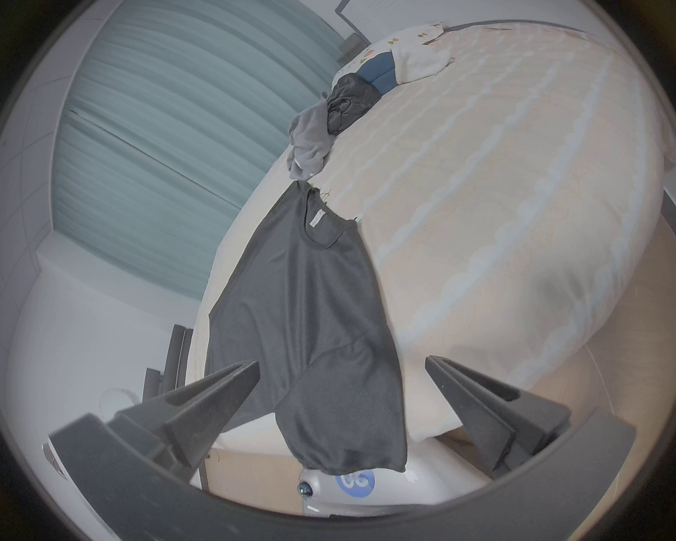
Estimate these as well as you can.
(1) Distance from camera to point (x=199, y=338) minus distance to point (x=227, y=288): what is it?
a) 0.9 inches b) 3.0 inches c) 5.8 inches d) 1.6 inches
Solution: c
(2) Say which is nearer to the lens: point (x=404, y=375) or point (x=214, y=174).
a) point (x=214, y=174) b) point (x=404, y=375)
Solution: b
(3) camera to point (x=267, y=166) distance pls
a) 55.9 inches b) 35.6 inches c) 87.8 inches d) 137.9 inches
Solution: a
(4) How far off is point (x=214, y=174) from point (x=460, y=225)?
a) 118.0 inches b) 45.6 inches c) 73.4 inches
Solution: c
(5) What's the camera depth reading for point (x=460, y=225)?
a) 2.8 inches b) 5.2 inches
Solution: b
